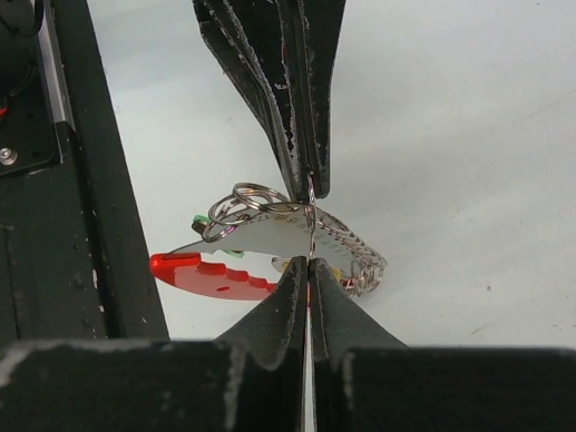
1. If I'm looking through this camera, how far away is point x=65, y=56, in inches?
about 16.9 inches
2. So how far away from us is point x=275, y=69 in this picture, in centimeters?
about 14.6 centimeters
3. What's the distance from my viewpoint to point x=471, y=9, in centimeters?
about 44.4 centimeters
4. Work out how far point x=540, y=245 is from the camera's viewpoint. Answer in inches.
about 13.7 inches
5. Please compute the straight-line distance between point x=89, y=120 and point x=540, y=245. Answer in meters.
about 0.409 meters
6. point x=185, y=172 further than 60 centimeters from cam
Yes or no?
no
